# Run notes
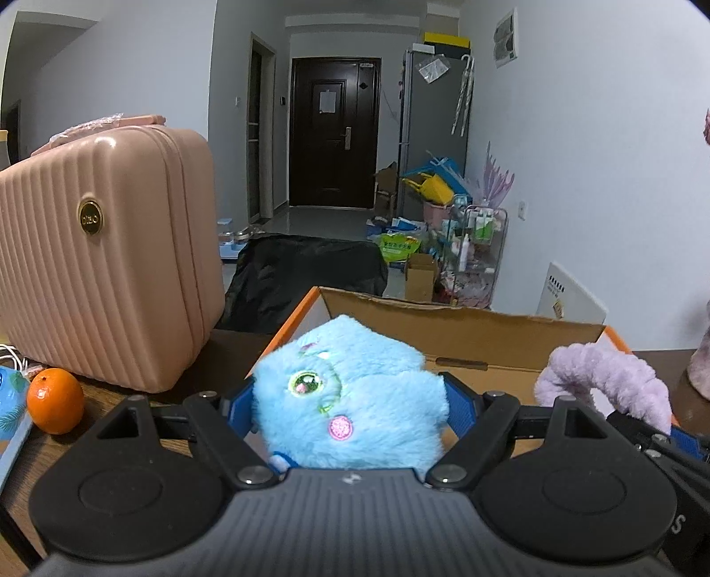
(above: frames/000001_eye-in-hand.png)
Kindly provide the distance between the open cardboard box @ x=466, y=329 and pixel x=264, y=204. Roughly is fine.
368 centimetres
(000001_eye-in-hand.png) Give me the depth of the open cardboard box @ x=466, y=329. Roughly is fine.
32 centimetres
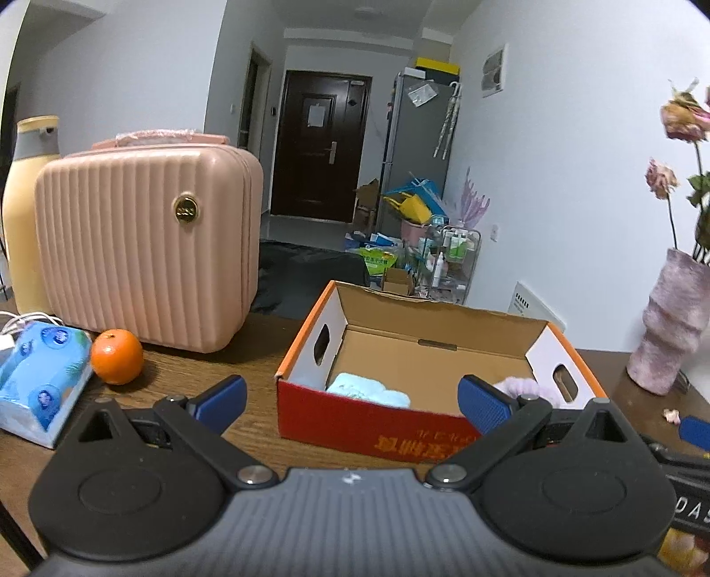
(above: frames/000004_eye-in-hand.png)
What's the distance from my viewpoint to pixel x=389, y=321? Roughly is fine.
47 centimetres
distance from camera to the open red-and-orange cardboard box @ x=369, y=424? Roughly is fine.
25 centimetres
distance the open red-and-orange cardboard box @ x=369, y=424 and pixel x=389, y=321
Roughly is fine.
23 centimetres
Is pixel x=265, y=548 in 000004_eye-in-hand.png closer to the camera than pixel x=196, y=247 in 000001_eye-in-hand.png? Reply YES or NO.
YES
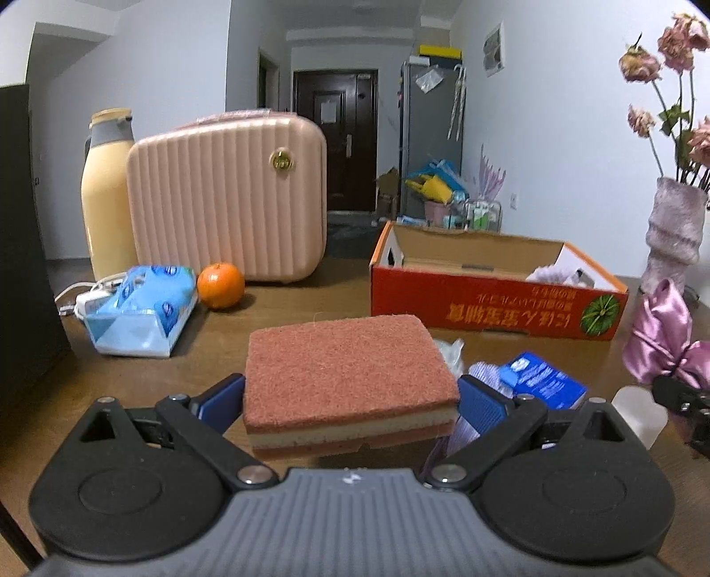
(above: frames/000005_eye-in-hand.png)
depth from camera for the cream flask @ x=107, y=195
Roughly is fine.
42 centimetres
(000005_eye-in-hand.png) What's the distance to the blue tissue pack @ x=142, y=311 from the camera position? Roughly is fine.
28 centimetres
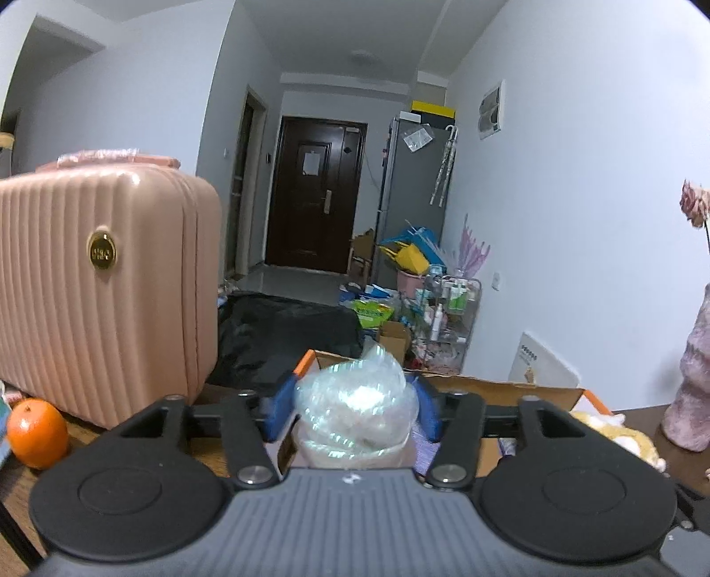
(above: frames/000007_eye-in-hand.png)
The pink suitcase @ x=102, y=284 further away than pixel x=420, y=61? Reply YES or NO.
NO
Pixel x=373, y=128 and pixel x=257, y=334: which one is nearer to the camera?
pixel x=257, y=334
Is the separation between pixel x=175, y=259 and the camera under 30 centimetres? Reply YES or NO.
YES
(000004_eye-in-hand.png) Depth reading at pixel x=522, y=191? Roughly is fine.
140 centimetres
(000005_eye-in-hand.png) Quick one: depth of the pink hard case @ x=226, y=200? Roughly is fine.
42 centimetres
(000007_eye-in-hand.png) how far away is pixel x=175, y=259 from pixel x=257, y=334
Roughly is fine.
84 centimetres
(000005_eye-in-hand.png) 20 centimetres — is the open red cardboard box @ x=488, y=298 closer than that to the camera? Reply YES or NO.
NO
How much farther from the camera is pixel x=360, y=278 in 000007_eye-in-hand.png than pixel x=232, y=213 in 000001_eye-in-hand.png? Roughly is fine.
115 centimetres
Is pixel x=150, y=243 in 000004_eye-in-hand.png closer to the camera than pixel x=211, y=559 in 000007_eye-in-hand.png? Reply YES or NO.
NO
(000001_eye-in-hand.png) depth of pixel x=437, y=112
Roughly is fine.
234 centimetres
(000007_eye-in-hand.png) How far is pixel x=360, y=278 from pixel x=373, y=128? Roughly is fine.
206 centimetres
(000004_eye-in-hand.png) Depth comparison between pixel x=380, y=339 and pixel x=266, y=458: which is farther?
pixel x=380, y=339
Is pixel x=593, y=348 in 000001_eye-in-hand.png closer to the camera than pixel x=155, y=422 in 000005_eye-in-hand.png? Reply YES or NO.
NO
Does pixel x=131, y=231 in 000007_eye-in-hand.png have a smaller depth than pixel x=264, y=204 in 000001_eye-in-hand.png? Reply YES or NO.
YES
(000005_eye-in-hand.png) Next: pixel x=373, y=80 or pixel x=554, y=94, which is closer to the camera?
pixel x=554, y=94
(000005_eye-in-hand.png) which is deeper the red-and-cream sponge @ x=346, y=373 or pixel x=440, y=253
pixel x=440, y=253
